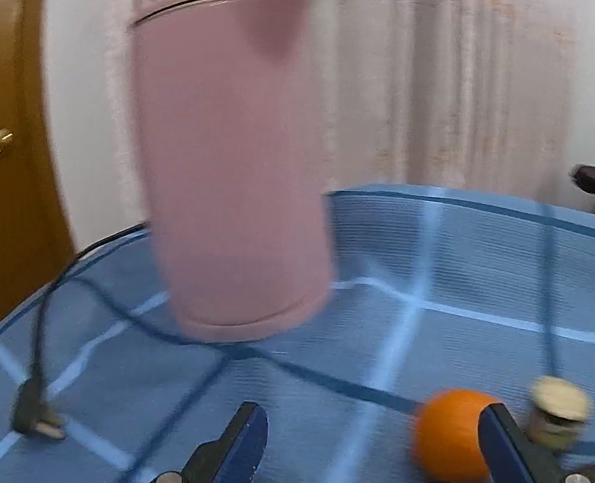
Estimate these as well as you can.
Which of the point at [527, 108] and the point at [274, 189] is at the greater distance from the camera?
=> The point at [527, 108]
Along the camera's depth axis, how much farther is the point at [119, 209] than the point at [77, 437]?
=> ~65.8 cm
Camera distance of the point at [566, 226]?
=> ~25.4 cm
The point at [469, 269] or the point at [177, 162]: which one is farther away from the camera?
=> The point at [469, 269]
